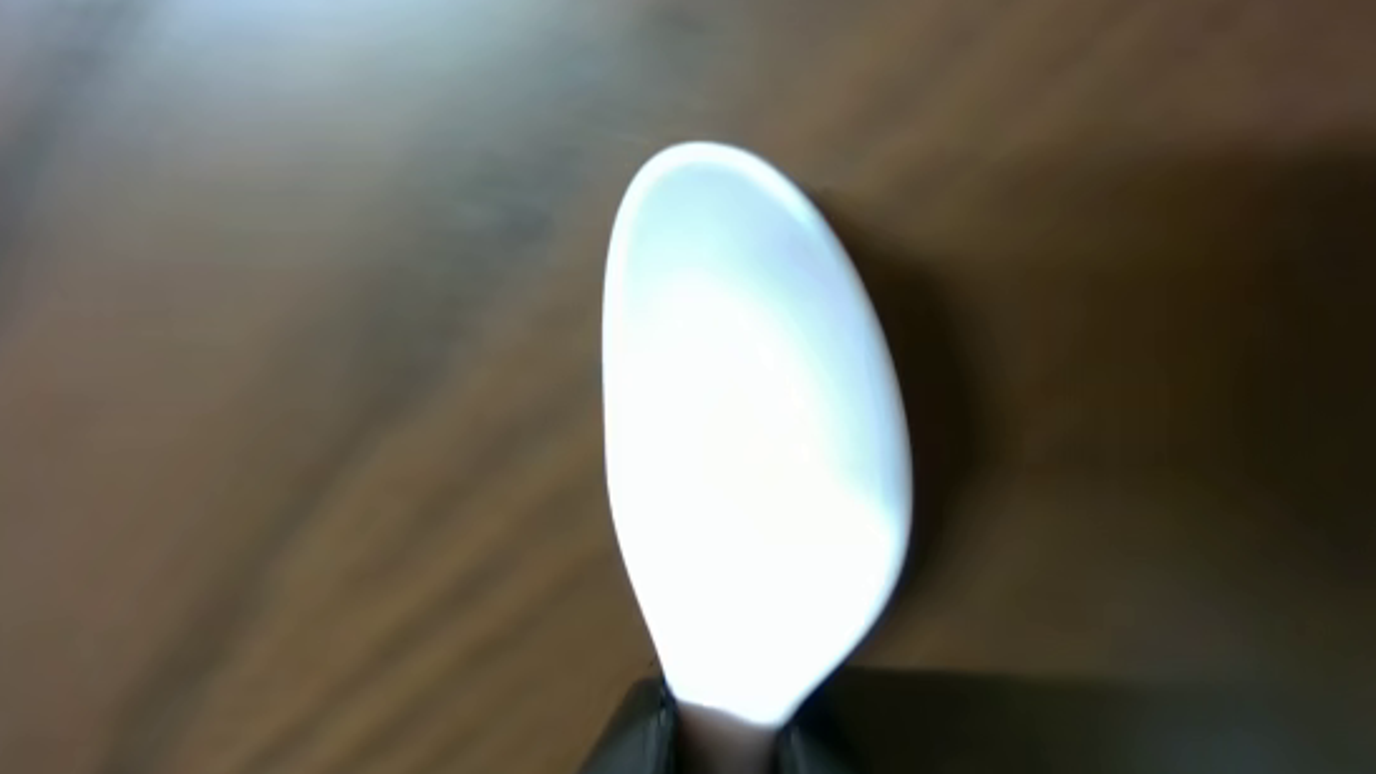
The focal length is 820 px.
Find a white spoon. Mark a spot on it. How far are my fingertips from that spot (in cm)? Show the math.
Where the fingertips would meet: pixel (701, 725), depth: about 9.5 cm
White spoon: pixel (749, 387), depth: about 8.4 cm
Forward = object depth - fingertip depth = 8.4 - 9.5 = -1.1 cm
Right of the fingertips: about 0.5 cm
Down from the fingertips: about -3.9 cm
Straight-line distance = sqrt(forward^2 + right^2 + down^2) = sqrt((-1.1)^2 + 0.5^2 + (-3.9)^2) = 4.1 cm
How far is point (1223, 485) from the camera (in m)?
0.09
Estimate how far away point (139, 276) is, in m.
0.09
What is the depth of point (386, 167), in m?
0.08
